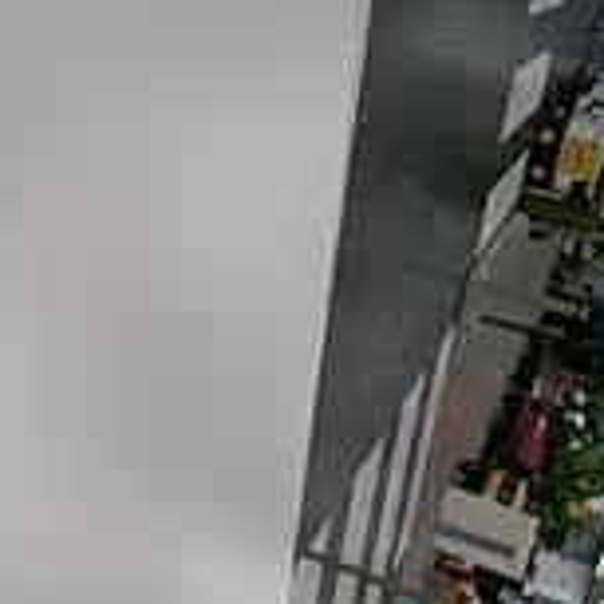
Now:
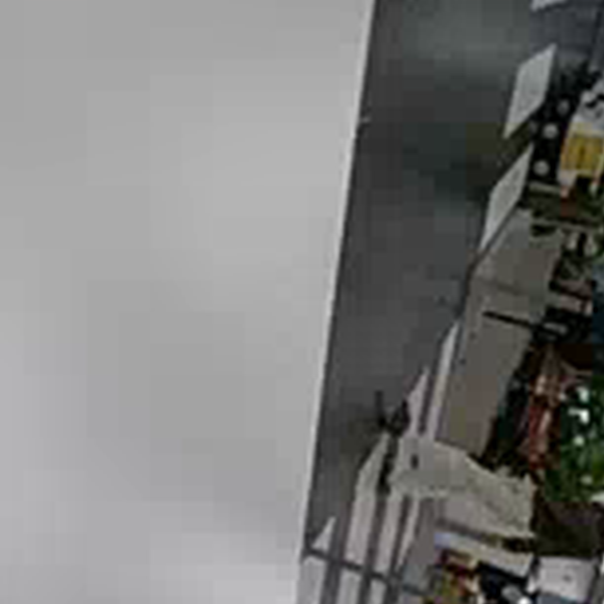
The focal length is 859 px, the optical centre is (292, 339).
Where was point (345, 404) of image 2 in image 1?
[340, 406]
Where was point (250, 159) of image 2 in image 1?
[246, 170]
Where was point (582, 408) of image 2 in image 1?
[578, 412]
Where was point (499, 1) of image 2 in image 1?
[497, 5]
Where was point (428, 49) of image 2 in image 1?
[426, 51]
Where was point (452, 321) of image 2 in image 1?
[448, 324]
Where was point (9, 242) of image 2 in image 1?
[21, 250]
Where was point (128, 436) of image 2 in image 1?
[129, 432]
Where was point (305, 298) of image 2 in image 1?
[299, 301]
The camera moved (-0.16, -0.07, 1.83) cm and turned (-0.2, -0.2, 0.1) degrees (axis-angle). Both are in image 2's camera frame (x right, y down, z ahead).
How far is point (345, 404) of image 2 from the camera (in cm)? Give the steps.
Match in image 1: (340, 406)
Lens distortion: small
Corrected for the turn = (340, 406) rotated by (0.2, 0.2, -0.1) degrees = (343, 403)
Disparity in x = 343 - 345 = -2 px, too small to triangulate
Depth ~ 396.8 cm
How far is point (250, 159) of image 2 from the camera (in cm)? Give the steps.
Match in image 1: (246, 170)
Lens distortion: small
Corrected for the turn = (246, 170) rotated by (0.2, 0.2, -0.1) degrees = (249, 167)
Disparity in y = 167 - 159 = 8 px, too small to triangulate
Depth ~ 37.1 cm
